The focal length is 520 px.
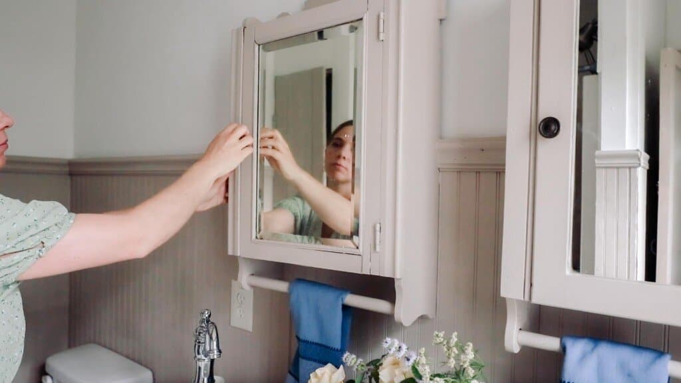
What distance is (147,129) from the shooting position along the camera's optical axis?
1.49 meters

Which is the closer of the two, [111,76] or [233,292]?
[233,292]

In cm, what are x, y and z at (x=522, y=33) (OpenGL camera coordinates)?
(24, 21, -70)

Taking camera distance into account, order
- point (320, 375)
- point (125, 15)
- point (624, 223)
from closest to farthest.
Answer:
point (624, 223) < point (320, 375) < point (125, 15)

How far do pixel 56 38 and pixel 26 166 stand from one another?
44cm

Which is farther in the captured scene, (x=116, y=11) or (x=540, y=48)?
(x=116, y=11)

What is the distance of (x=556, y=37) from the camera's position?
669 mm

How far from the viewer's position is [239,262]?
1090 millimetres

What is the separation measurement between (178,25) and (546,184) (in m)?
1.10

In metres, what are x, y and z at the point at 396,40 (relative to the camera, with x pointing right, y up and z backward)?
(0.09, 0.24, -0.81)

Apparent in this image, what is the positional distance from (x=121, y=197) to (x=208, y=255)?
0.42 metres

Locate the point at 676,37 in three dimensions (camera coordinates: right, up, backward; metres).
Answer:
(0.39, 0.18, -0.61)

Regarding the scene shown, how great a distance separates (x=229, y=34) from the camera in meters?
1.27

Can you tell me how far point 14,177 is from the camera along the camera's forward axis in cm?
162

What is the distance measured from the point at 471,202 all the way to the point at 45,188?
144cm

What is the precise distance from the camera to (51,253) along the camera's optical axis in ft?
2.52

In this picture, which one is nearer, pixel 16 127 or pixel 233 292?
pixel 233 292

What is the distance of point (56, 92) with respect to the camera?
1717 mm

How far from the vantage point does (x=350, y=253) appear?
85 centimetres

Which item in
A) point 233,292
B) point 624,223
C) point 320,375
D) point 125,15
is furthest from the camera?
point 125,15

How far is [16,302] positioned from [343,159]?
24.3 inches

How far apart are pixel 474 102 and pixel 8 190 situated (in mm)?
1464

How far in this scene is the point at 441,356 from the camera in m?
0.92
